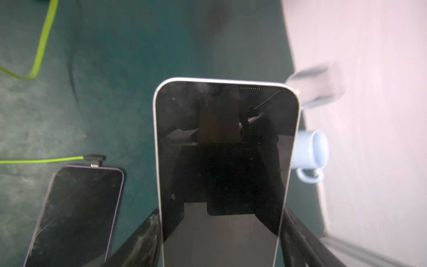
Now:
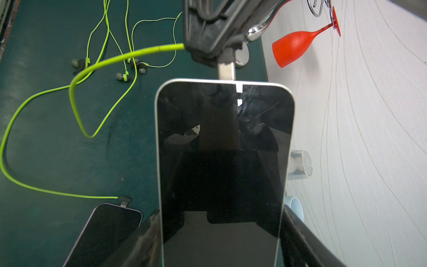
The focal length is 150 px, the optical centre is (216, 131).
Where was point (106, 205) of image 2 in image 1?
[70, 168]
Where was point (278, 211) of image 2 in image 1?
on the gripper
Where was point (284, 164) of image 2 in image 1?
moved
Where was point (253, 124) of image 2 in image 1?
moved
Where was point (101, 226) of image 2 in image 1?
[69, 190]
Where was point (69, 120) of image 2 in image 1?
out of view
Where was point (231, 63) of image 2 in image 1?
moved
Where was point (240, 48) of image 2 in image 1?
moved
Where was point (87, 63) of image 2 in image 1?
out of view
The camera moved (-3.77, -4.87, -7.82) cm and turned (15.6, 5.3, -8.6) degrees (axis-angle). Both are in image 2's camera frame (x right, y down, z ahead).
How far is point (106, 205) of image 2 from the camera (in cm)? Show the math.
In image 1: (70, 168)
Lens distortion: small
Corrected for the turn = (70, 168) rotated by (-15.6, -5.3, 8.6) degrees = (15, 193)
Disparity in x = 15 - 106 = -91 px
Pixels from centre = 15 - 216 = -201 px
Depth = (focal length * move right - pixels from centre * move ahead) / disparity = (150 * (-3.77) - (-201) * (-7.82)) / (-91) = (-565.5 - 1571.82) / (-91) = -2137.32 / (-91) = 23.5 cm
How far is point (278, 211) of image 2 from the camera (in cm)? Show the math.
In image 1: it moves with the camera, so can't triangulate
Estimated depth ≈ 8.6 cm
